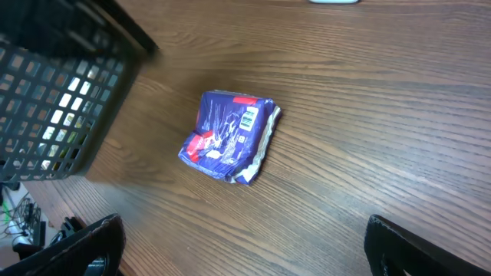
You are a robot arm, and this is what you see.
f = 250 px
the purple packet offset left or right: left 2.8 centimetres
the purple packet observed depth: 35.5 centimetres
